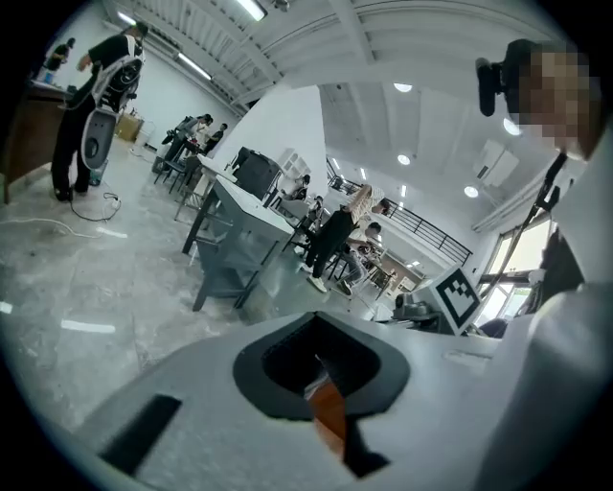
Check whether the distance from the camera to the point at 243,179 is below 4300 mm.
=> yes
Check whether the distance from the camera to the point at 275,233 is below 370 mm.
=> no
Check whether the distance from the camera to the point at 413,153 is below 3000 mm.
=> no
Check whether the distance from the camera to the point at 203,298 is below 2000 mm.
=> yes
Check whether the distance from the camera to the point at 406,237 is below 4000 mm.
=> no
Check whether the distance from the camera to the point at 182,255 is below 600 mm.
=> no
